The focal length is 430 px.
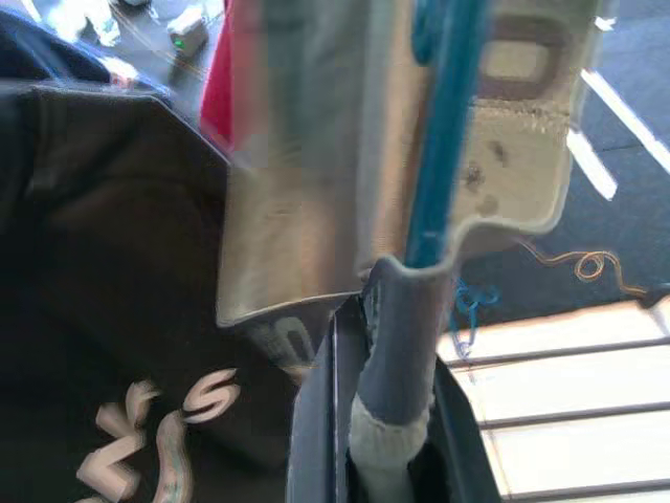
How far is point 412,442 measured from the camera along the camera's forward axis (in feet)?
0.204

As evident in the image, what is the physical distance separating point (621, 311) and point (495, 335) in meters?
0.258

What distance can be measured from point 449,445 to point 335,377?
21 mm

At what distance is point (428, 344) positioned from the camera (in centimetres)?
6.1

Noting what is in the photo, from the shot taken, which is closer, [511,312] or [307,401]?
[307,401]

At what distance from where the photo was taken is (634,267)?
88.2cm

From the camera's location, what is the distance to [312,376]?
0.076m

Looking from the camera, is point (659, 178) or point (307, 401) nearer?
point (307, 401)

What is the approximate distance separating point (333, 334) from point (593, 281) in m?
0.971

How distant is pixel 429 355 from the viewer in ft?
0.203

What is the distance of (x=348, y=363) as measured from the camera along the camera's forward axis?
74 millimetres

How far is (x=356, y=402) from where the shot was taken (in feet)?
0.214

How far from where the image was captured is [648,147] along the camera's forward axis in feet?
3.440

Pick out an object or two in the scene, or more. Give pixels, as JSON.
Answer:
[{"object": "blue hanger", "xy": [445, 137]}]

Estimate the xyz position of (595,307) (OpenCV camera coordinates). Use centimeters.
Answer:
(53.0, 13.4, 85.7)

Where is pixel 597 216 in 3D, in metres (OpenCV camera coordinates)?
(0.593, -0.058, 0.953)
